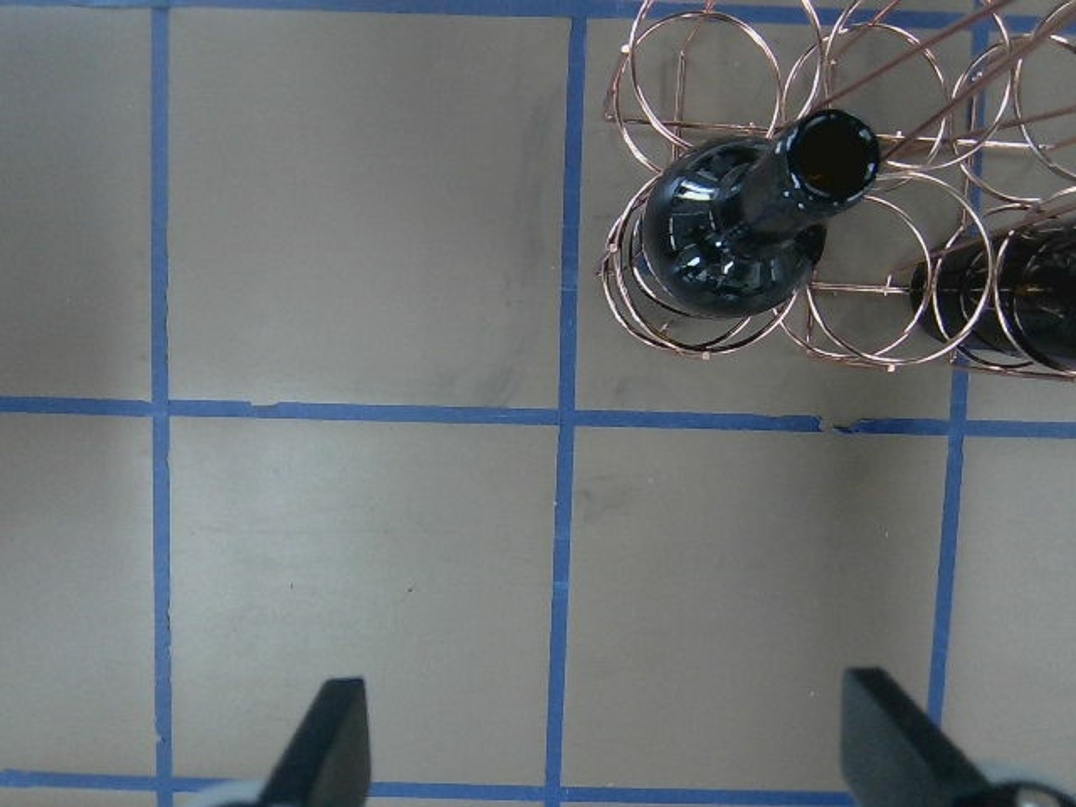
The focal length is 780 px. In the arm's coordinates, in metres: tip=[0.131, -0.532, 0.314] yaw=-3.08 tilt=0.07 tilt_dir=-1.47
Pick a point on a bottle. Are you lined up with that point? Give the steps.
Bottle: at (733, 214)
Going straight down, the gripper lands at: (565, 485)
Gap right in the image ≈ 0.054 m
Gap up in the image ≈ 0.119 m
Image right, in the arm's axes = (cos(yaw), sin(yaw)) = (cos(-3.08), sin(-3.08)) = (-0.998, -0.062)
Image up, in the arm's axes = (-sin(yaw), cos(yaw)) = (0.062, -0.998)
Move = gap right * image right + gap up * image up = 0.054 * (-0.998, -0.062) + 0.119 * (0.062, -0.998) = (-0.047, -0.122) m
New position = tip + move = (0.131, -0.532) + (-0.047, -0.122) = (0.084, -0.654) m
Distance to move = sqrt((-0.047)^2 + (-0.122)^2) = 0.131 m
Lined up (within 0.02 m)? 0.131 >= 0.02, so no
